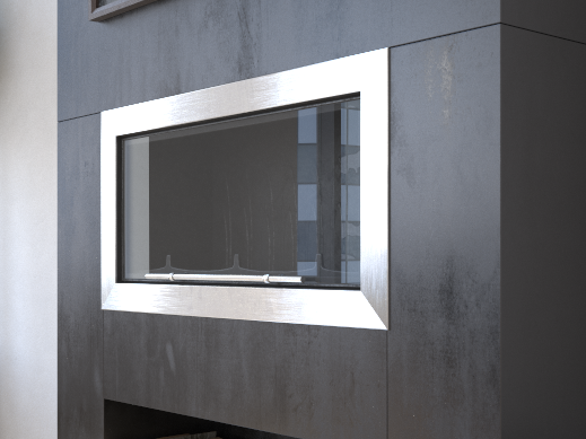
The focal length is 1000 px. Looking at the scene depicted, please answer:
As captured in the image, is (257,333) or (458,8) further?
(257,333)

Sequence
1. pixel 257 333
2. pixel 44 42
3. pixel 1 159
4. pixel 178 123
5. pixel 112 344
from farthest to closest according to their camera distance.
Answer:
1. pixel 1 159
2. pixel 44 42
3. pixel 112 344
4. pixel 178 123
5. pixel 257 333

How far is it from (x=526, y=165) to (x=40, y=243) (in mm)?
2248

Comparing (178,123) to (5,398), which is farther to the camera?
(5,398)

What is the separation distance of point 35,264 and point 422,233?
6.97ft

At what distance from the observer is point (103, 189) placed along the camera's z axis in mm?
2562

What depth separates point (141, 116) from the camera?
2433mm

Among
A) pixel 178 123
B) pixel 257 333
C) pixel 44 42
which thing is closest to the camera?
pixel 257 333

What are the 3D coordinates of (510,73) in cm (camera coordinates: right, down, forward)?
(36, -24, 165)

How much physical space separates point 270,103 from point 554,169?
62 cm

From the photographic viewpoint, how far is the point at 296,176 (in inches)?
79.6

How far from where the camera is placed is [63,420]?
8.87 feet

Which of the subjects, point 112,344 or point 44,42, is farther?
point 44,42

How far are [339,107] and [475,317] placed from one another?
513 millimetres

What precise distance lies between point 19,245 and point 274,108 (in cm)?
185

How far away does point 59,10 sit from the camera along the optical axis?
2.77 meters

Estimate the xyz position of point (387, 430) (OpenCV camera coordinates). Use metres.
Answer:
(0.17, 0.38, 1.80)

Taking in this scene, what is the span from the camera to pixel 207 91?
2.23 metres

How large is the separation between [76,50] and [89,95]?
5.9 inches

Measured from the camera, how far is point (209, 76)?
224cm

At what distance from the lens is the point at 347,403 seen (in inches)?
73.9

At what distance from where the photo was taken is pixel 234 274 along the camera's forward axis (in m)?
2.17

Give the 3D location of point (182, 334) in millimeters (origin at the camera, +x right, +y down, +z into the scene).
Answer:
(-255, 265, 2289)
